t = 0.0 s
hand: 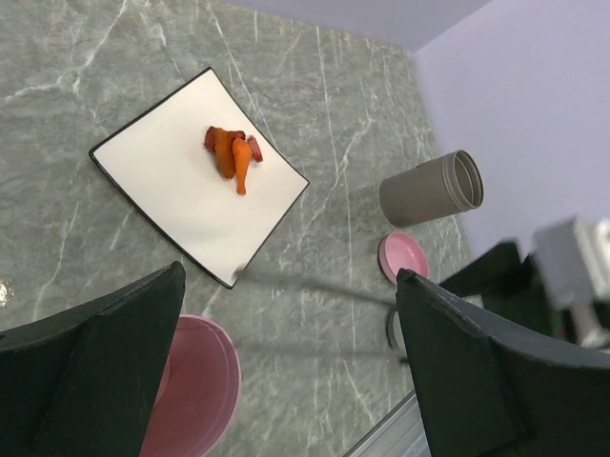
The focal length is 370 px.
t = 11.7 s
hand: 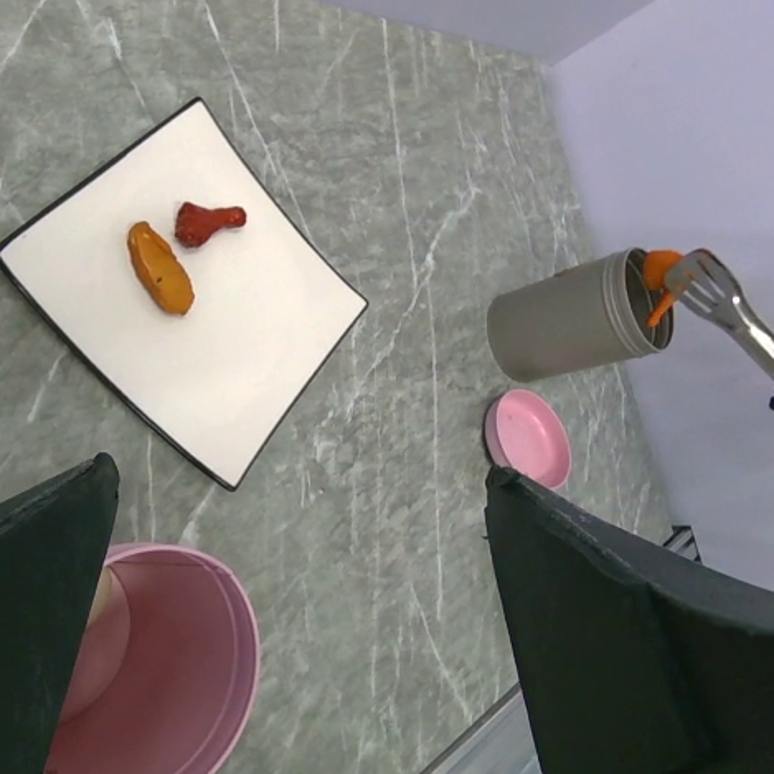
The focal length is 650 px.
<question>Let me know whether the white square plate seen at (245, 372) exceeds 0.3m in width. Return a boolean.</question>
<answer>false</answer>
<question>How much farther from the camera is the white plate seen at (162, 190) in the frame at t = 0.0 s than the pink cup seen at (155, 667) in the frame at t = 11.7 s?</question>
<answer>0.070m</answer>
